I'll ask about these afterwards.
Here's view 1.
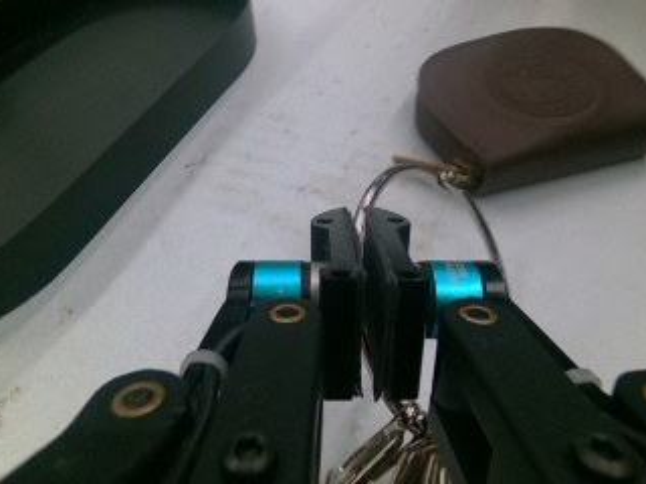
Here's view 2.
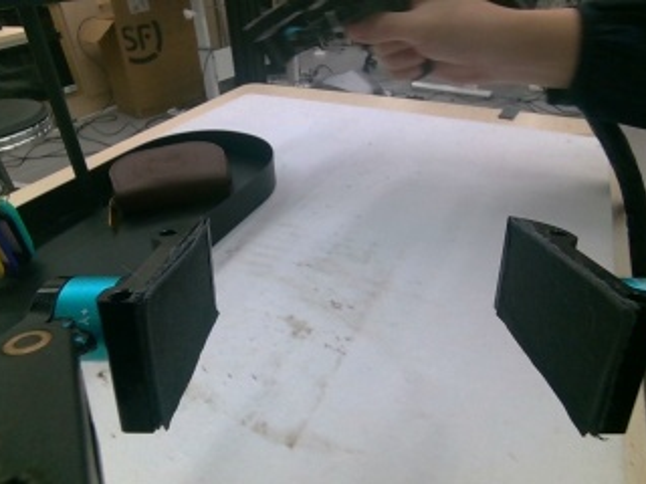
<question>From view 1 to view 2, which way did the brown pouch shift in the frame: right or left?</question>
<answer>left</answer>
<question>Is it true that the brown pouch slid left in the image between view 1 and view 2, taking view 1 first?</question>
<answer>yes</answer>
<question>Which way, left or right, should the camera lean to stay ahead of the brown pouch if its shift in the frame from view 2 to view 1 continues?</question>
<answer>right</answer>
